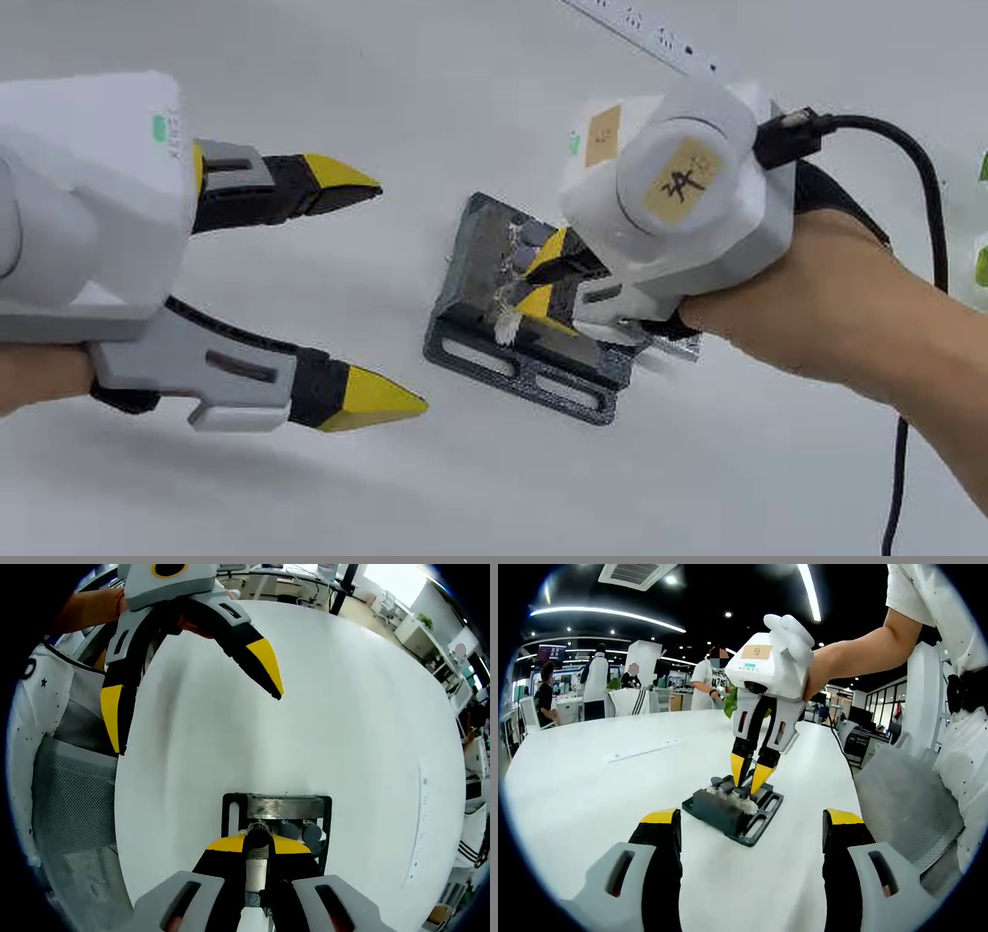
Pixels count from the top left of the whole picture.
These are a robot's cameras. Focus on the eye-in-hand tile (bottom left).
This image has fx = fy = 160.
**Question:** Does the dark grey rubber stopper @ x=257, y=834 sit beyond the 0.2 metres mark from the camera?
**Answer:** nope

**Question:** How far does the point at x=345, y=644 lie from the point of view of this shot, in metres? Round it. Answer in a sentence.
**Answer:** The point at x=345, y=644 has a depth from the camera of 0.27 metres.

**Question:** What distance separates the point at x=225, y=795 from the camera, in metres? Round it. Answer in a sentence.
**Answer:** In this image, the depth of the point at x=225, y=795 is roughly 0.19 metres.

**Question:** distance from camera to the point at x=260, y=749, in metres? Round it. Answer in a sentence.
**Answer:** Looking through the camera, the point at x=260, y=749 is about 0.20 metres away.

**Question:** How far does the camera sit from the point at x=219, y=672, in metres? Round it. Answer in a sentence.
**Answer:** The camera sees the point at x=219, y=672 at a depth of 0.23 metres.

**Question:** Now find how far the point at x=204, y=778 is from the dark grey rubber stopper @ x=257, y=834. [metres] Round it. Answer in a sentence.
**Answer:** The direct distance between the dark grey rubber stopper @ x=257, y=834 and the point at x=204, y=778 works out to 0.11 metres.

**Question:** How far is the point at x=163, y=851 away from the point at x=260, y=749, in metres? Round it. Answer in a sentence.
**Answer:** distance from the point at x=163, y=851 to the point at x=260, y=749 is roughly 0.19 metres

